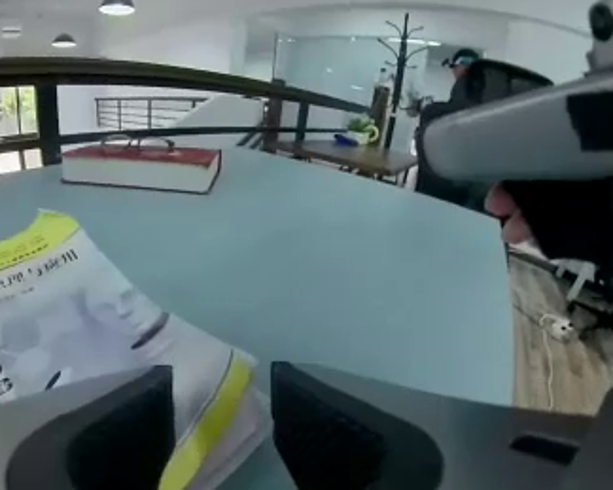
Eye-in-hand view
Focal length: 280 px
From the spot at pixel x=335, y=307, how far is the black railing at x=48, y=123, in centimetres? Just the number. 86.0
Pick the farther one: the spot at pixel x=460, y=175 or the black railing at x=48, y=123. black railing at x=48, y=123
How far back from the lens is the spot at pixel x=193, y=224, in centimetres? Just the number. 32.7
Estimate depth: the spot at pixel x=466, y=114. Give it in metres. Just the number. 0.101
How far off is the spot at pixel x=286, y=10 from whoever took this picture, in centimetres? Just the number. 320.5
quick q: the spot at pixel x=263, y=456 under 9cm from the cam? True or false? False
